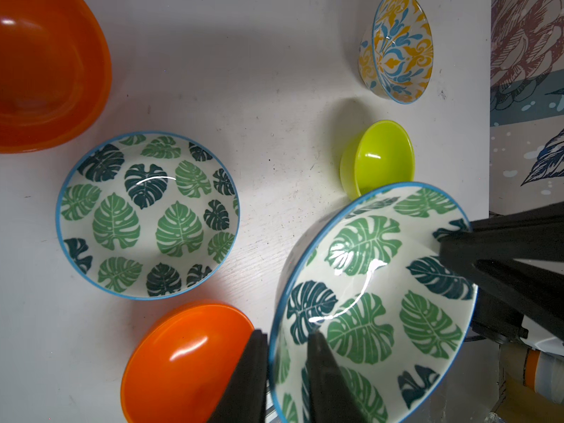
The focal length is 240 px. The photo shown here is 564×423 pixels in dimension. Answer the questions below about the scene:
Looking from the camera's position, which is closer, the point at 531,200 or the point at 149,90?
the point at 149,90

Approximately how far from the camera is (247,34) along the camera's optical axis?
0.25m

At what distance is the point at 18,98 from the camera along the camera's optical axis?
0.568ft

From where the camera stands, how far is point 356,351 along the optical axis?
5.81 inches

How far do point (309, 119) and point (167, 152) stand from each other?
0.18 meters

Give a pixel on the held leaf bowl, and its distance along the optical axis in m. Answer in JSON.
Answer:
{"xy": [378, 293], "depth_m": 0.155}

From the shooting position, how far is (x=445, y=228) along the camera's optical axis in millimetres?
126

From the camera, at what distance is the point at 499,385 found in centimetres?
68.3

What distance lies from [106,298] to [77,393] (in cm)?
8.1

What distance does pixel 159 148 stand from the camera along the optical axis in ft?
0.62

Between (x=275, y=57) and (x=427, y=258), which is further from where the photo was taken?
(x=275, y=57)

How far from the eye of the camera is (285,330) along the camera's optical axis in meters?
0.12

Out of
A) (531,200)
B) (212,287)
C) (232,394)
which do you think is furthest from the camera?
(531,200)

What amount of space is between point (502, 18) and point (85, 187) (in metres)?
0.81

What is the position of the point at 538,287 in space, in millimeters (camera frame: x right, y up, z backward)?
(114, -31, -102)

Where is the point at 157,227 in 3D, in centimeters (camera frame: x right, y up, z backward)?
(-11.3, -1.3, -22.2)

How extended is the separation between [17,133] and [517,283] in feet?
0.96

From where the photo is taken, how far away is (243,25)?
9.80 inches
